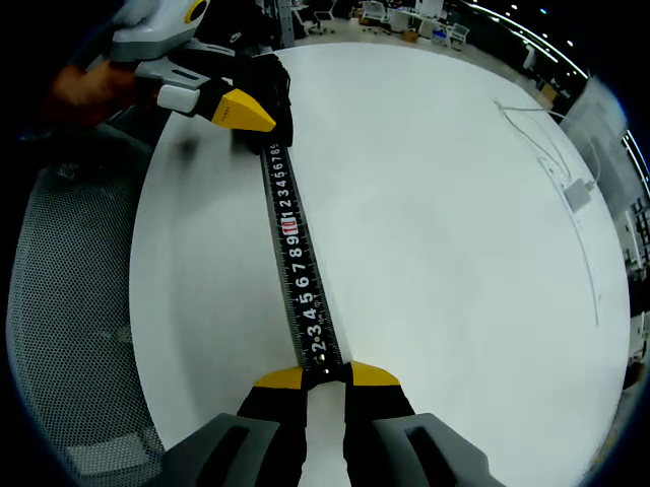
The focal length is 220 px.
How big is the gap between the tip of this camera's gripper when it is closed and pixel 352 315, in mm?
29

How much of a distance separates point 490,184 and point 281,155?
20.8 centimetres

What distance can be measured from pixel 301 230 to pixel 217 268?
0.069 meters

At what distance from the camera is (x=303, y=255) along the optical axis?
12.8cm

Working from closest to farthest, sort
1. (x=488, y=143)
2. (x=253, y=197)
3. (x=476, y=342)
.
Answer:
(x=476, y=342) → (x=253, y=197) → (x=488, y=143)

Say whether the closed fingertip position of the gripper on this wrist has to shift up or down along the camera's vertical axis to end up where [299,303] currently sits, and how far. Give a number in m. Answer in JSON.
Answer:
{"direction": "up", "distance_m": 0.036}

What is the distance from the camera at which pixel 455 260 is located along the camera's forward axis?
14.3 cm

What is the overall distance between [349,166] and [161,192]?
7.59 inches

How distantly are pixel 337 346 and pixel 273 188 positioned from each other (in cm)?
11.3

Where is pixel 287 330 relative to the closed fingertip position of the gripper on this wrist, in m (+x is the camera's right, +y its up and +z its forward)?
(-0.029, 0.016, 0.004)

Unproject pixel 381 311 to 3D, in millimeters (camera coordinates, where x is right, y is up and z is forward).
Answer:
(35, -35, 132)

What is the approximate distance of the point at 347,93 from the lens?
210 mm

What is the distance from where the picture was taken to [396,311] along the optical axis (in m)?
0.132

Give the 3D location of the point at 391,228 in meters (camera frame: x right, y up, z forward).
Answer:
(0.046, 0.021, 0.151)

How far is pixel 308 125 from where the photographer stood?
188mm

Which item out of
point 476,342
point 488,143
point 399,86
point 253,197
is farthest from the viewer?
point 399,86

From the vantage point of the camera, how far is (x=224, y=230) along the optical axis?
5.99 inches

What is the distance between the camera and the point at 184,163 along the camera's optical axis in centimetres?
18.0

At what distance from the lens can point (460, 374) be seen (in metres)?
0.116

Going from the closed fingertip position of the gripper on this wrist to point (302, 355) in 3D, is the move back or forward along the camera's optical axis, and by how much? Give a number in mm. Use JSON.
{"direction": "back", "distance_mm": 19}

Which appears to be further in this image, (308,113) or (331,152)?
(308,113)

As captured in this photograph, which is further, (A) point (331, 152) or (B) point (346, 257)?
(A) point (331, 152)

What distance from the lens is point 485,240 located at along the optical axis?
0.148m

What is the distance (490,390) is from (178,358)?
0.243 m

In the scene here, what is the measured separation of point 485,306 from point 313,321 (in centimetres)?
13.2

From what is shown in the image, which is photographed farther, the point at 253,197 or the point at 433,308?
the point at 253,197

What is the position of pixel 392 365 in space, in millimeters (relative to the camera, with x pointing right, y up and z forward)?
(42, -69, 121)
